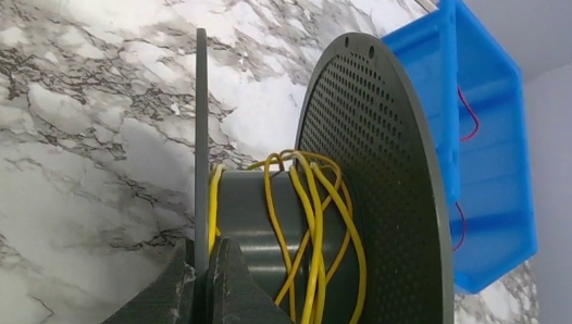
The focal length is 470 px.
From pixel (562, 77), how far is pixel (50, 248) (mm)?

Approx. 872 millimetres.

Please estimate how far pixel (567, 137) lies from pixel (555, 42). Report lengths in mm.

Approx. 152 millimetres.

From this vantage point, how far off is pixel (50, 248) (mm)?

Approx. 244 millimetres.

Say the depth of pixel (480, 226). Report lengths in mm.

Approx. 476 millimetres.

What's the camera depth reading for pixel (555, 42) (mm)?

Approx. 803 millimetres.

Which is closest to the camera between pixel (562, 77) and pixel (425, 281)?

Pixel (425, 281).

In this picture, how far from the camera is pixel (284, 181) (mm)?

Approx. 185 millimetres.

